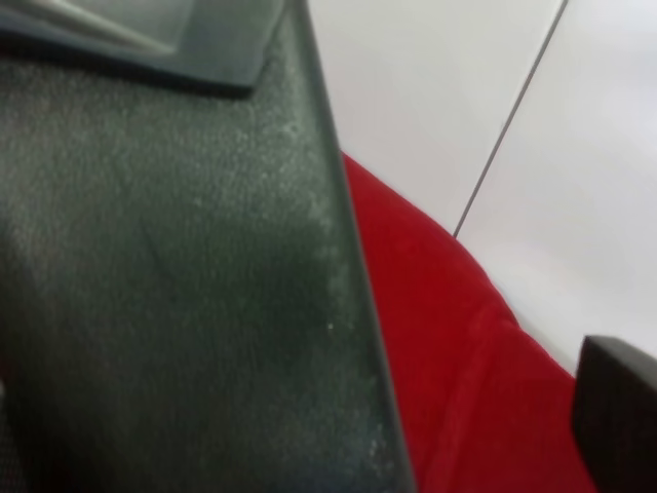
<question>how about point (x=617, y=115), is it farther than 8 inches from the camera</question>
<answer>Yes.</answer>
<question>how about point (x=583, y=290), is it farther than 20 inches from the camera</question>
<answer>No.</answer>
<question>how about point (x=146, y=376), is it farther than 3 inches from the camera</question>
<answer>Yes.</answer>
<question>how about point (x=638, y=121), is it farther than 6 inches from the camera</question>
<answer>Yes.</answer>
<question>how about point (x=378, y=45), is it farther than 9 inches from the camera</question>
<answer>Yes.</answer>
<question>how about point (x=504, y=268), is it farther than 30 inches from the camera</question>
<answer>No.</answer>
